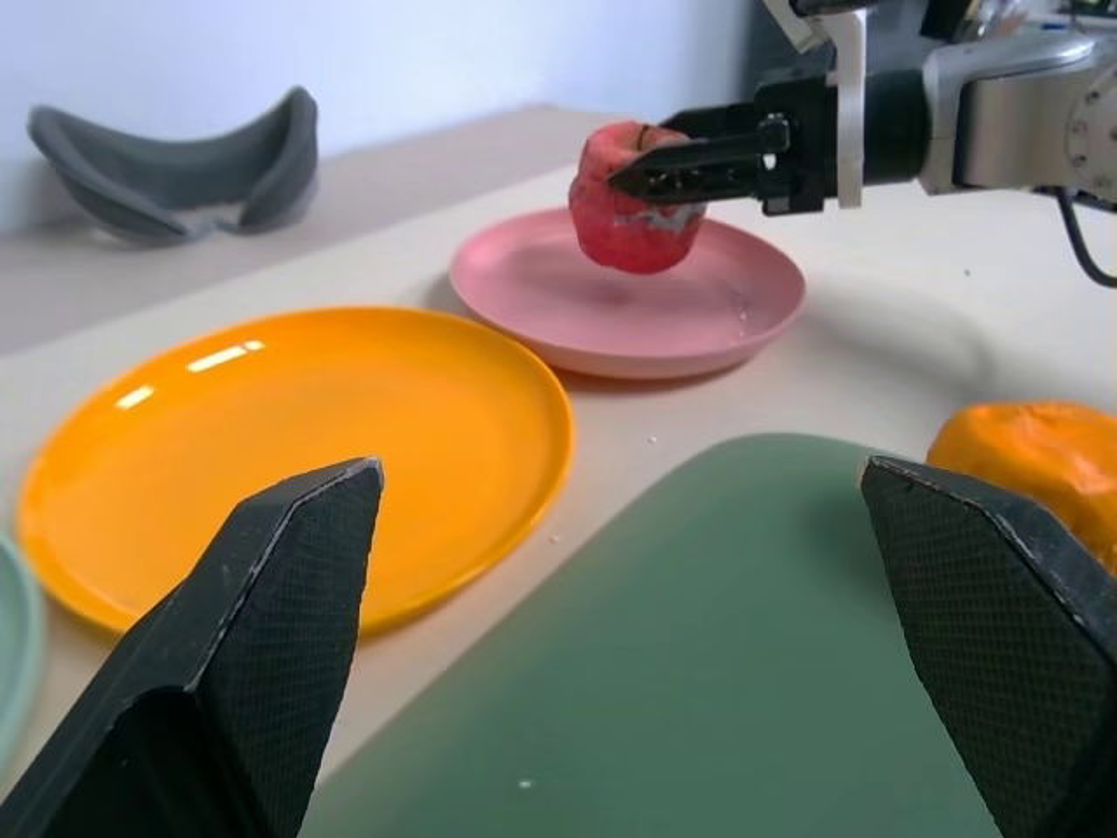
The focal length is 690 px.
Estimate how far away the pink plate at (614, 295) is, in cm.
35.4
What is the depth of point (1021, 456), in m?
0.19
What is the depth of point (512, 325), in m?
0.35
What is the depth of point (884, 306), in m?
0.39
